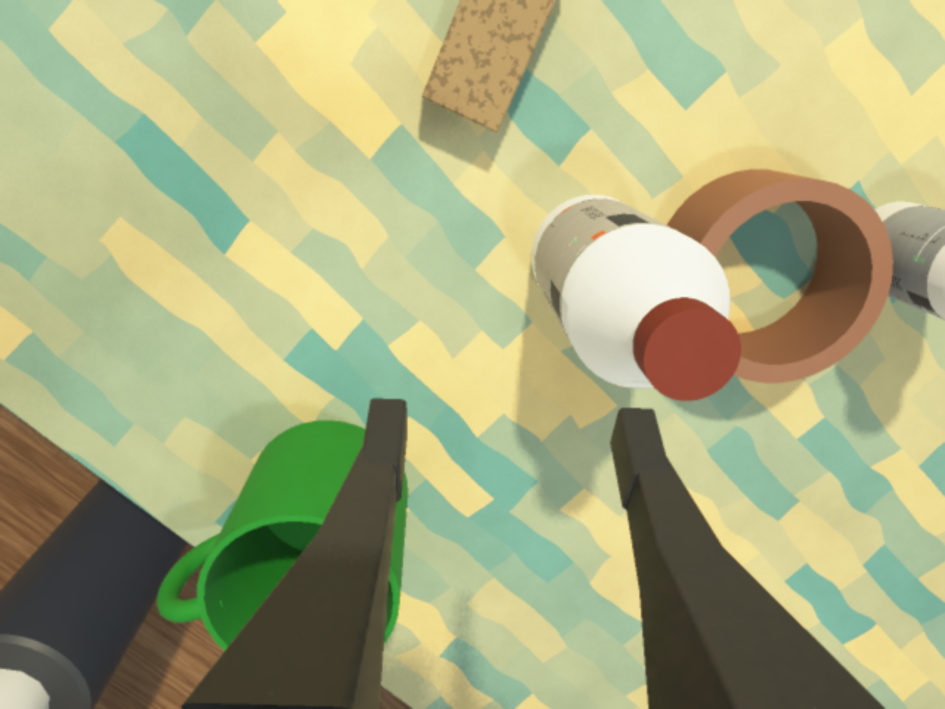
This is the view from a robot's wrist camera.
Query: How far must the jaws travel forward to reach the level of the roll of tape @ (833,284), in mm?
Result: 200
Query: To center the gripper on the bottle @ (637,299), go left or right?
Result: right
Query: What lateral offset separates the mug from the gripper's fingertips, in mm? Use signs: + is left.
Result: +120
